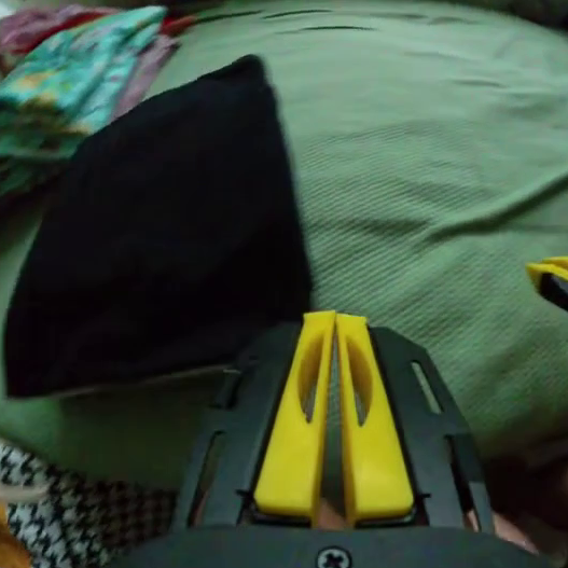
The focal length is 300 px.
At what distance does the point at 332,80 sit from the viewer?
0.573 meters

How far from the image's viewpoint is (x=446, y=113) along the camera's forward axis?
1.569 ft

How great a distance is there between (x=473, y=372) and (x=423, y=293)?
0.372ft

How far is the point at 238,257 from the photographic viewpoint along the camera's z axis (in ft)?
1.088

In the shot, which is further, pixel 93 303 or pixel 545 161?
pixel 545 161

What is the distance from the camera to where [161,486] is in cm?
32.8

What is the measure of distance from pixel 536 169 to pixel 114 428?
2.459 feet

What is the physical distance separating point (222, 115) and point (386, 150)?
25.0cm

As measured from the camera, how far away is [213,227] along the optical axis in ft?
1.119

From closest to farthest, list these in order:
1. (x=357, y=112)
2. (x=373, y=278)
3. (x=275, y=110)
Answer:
(x=373, y=278) < (x=275, y=110) < (x=357, y=112)

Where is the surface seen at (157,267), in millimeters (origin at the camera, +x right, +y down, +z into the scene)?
(-136, -20, 319)

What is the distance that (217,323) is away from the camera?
31.9cm

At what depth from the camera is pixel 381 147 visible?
0.447 m

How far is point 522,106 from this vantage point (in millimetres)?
480

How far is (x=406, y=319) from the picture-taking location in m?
0.334

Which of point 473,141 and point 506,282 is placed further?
point 473,141

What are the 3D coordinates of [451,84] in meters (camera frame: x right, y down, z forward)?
(0.337, -0.457, 0.531)

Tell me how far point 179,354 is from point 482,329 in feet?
1.142

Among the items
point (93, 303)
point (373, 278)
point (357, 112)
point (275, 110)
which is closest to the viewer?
point (93, 303)

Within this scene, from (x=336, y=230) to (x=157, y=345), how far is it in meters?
0.255

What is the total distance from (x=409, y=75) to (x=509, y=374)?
63.8 centimetres

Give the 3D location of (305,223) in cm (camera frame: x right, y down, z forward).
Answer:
(2.7, -7.9, 39.7)
